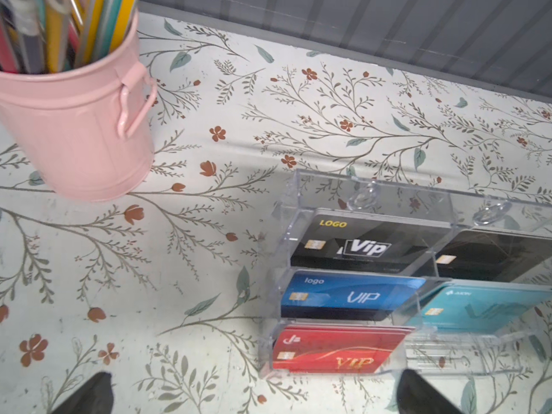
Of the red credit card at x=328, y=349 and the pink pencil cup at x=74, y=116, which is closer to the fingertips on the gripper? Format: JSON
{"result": "red credit card"}
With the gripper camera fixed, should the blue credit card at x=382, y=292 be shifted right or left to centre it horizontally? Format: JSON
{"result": "left"}
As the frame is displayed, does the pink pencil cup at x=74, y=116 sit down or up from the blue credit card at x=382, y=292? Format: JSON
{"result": "up"}
